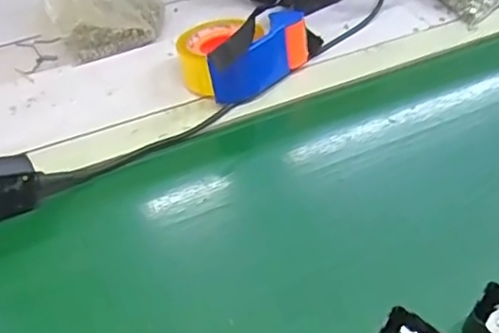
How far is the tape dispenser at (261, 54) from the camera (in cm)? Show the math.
Endpoints: (181, 73), (320, 38)
True span ≈ 17.5 cm
Apparent span = √((320 - 181)² + (73 - 38)²) = 143 px
Focal length ≈ 580 px
Distance = focal length × true span / apparent span = 580 × 17.5 / 143 = 71.0 cm
